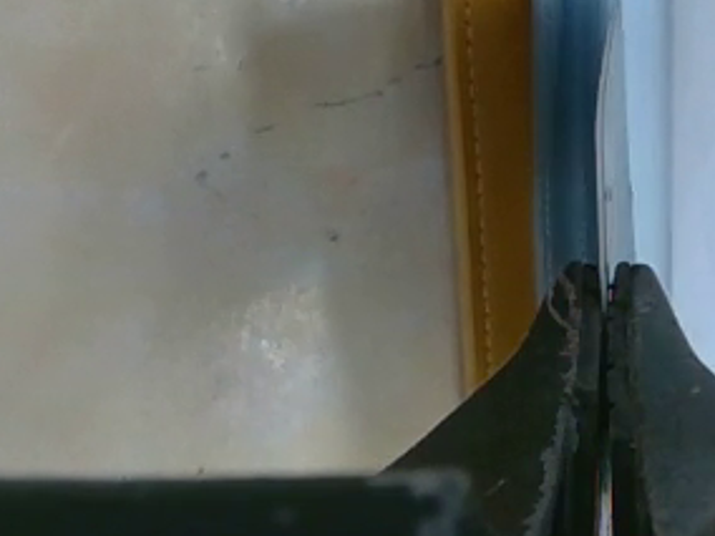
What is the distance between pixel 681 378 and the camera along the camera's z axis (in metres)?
0.098

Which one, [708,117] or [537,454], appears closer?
[537,454]

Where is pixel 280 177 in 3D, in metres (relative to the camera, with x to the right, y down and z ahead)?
(-0.010, -0.013, 0.157)

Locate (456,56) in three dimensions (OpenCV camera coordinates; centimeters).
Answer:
(1.5, -3.1, 16.1)

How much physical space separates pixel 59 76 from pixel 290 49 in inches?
1.15

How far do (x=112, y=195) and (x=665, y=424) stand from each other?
0.086 metres

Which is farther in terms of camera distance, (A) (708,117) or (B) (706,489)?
(A) (708,117)

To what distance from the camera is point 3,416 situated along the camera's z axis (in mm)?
152

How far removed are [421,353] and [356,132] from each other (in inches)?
1.51

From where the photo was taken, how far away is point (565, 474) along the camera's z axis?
80 mm

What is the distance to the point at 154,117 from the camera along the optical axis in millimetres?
148

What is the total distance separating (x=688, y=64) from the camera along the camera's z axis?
165 millimetres

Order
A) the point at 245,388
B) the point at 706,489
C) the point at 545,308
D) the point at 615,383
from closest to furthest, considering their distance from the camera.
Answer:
the point at 706,489
the point at 615,383
the point at 545,308
the point at 245,388

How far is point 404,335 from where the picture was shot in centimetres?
17.4

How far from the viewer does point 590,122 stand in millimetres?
170

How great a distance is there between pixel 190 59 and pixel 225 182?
1.8cm

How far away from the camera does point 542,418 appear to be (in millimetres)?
91

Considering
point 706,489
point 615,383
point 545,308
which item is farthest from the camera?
point 545,308

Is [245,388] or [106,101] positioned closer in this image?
[106,101]

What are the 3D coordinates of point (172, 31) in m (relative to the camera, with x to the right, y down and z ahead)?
(-0.023, -0.030, 0.145)

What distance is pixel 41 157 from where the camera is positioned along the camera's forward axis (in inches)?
5.67

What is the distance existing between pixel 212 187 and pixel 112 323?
22 mm
